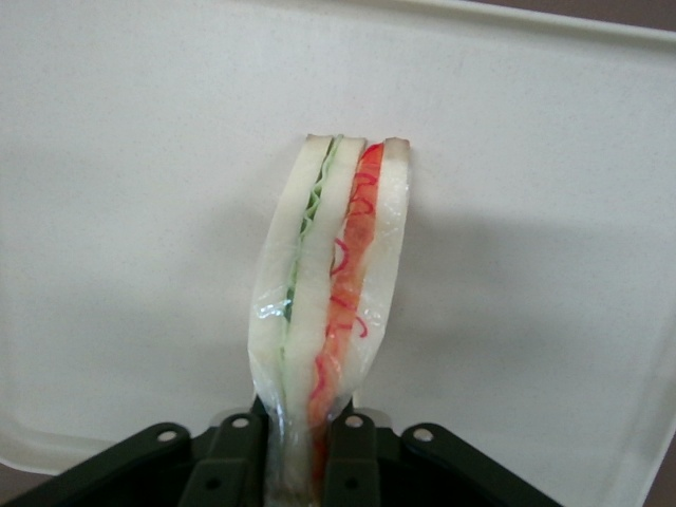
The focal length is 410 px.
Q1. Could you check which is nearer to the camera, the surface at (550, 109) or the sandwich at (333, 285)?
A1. the sandwich at (333, 285)

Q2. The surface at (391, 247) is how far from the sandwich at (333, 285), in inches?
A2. 1.0 in

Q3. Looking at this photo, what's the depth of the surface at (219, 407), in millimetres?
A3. 229 mm

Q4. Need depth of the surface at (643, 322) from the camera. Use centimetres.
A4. 20.5 cm

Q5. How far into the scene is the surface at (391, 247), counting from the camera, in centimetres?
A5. 14.5 cm

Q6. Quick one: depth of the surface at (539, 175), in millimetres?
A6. 187 mm

